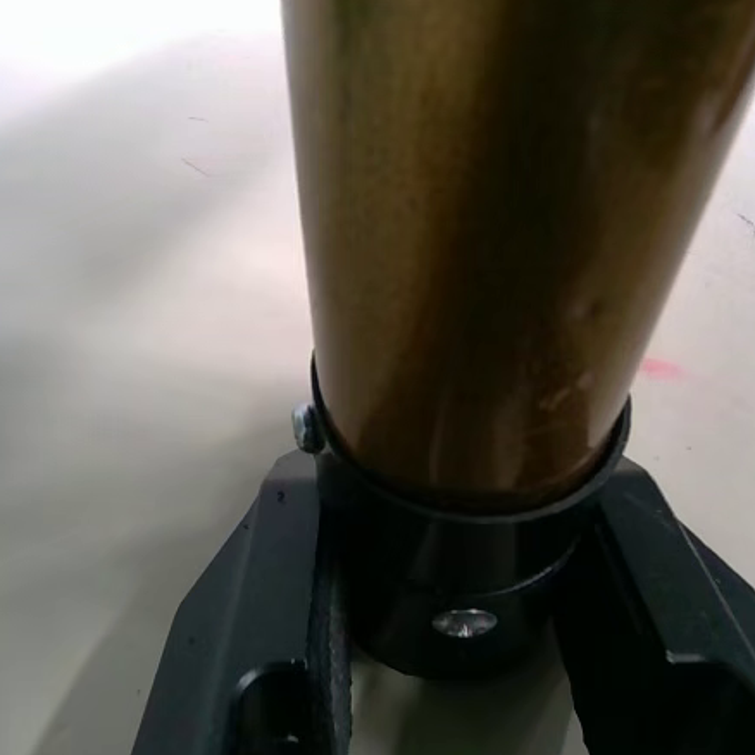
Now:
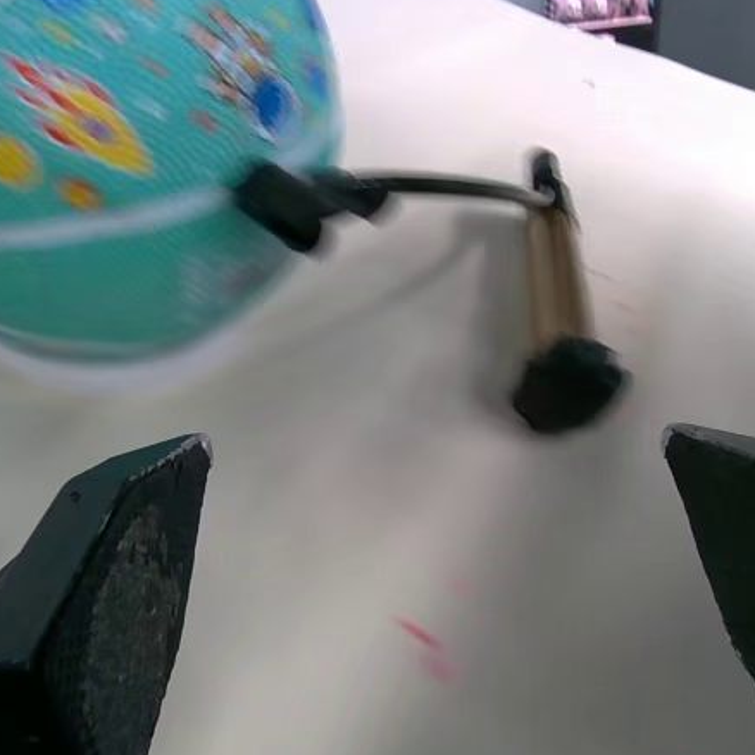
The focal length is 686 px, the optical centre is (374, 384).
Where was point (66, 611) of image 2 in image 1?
on the gripper
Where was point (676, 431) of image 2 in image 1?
on the gripper
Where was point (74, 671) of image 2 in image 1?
on the gripper
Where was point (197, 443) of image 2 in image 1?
on the gripper
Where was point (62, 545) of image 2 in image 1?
on the gripper
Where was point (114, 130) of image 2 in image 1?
out of view
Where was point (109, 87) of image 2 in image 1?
out of view
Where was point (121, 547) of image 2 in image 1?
on the gripper
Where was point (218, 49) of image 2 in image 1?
out of view
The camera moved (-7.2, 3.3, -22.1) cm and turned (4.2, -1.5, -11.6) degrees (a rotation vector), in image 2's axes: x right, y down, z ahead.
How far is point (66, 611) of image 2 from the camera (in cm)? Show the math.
In image 1: it moves with the camera, so can't triangulate
Depth ≈ 5.8 cm
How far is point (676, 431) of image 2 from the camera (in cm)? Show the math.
In image 1: it moves with the camera, so can't triangulate
Depth ≈ 10.3 cm
